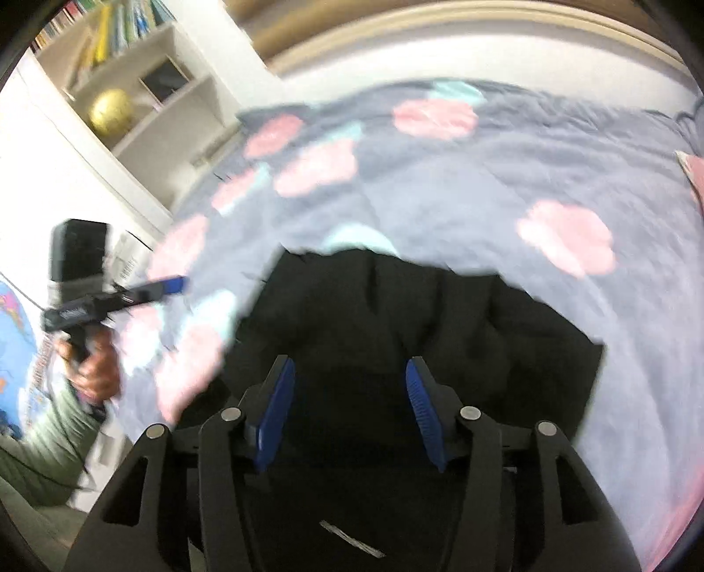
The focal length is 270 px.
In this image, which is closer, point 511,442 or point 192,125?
point 511,442

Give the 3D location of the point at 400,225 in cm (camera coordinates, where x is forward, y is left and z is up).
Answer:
(45.1, -8.4, 12.0)

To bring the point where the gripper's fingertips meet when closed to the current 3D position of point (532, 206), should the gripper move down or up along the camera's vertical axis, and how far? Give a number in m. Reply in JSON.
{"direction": "up", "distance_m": 0.182}

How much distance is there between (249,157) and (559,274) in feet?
3.42

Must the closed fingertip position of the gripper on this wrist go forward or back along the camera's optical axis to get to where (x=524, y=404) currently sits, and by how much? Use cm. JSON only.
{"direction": "forward", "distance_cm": 8.8}

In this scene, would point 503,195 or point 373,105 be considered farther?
point 373,105

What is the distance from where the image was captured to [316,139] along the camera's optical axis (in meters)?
0.73

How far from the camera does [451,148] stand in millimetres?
484

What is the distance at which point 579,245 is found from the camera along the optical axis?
0.29 meters

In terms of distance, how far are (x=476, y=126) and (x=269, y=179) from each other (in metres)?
0.58

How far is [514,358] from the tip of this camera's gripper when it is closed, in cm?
21.0

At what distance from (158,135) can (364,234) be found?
1123 millimetres

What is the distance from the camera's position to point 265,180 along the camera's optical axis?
73.4cm

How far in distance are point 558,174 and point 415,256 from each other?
0.32m

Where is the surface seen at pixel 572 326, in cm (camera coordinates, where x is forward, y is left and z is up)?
(23.7, -25.7, -3.6)

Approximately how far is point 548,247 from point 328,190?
1.474 feet

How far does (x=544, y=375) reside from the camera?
22.4 centimetres

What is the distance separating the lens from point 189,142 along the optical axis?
3.220ft

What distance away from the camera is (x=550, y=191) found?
1.133 ft

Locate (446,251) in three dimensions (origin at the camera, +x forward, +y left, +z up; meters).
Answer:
(0.392, -0.145, 0.067)

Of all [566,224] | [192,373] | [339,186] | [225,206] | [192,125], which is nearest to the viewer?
[566,224]

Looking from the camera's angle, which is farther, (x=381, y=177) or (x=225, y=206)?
(x=225, y=206)

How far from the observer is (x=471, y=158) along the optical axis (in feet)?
1.48

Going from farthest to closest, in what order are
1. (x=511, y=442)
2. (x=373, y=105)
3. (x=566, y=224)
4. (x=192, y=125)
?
1. (x=192, y=125)
2. (x=373, y=105)
3. (x=566, y=224)
4. (x=511, y=442)

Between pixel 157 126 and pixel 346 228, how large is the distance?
42.92 inches

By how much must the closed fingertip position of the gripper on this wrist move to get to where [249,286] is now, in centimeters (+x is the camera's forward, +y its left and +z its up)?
(39.9, 20.6, 5.6)

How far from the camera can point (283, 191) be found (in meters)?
0.65
